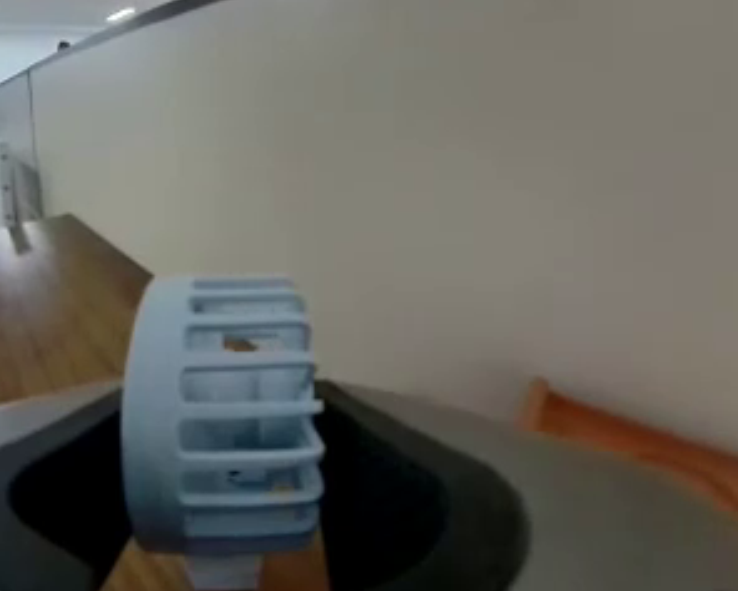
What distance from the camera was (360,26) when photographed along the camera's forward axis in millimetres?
154

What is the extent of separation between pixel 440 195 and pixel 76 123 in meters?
0.511

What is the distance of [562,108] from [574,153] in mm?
17

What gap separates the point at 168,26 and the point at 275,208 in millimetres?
182

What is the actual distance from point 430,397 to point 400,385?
0.018 metres

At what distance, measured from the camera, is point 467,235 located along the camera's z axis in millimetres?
174

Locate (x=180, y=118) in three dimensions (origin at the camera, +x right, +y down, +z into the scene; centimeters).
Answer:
(-14.3, -13.7, 24.5)

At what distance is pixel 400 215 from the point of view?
0.610 feet

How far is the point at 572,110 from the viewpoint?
13.2 cm

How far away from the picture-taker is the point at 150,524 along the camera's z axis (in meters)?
0.073

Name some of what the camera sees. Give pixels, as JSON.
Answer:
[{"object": "small pale-blue fan", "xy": [220, 412]}]

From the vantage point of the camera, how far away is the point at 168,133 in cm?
26.1

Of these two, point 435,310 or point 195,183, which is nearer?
point 435,310

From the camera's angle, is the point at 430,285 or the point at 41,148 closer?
the point at 430,285

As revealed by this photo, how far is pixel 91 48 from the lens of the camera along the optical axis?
0.291 meters

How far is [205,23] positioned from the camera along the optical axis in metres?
0.196

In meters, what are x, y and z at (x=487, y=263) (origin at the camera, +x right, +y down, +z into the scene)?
(0.052, -0.013, 0.174)

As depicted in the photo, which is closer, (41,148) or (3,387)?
(3,387)
